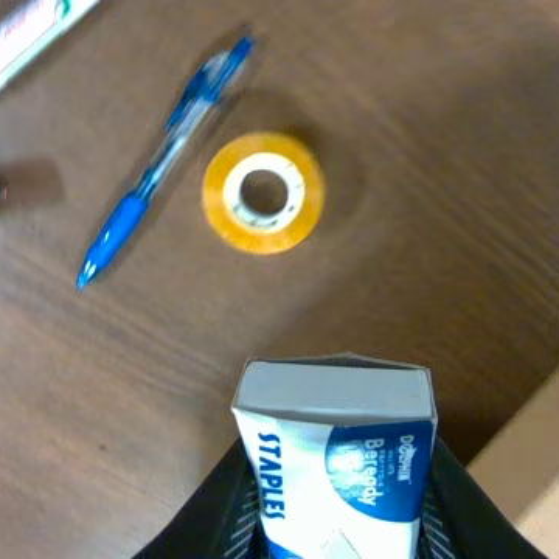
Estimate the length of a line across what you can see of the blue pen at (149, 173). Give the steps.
Real size ≈ 14.2 cm
Edge pixels: (76, 284), (239, 39)
Size in pixels = √((239 - 76)² + (284 - 39)²) = 294 px
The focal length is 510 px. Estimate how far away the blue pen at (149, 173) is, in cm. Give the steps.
Distance = focal length × real size / size in pixels = 510 × 14.2 / 294 = 24.6 cm
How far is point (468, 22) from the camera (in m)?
0.236
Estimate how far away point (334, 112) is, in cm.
24.3
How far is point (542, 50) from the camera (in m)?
0.242
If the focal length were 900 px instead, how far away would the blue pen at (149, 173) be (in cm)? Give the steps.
Distance = focal length × real size / size in pixels = 900 × 14.2 / 294 = 43.5 cm
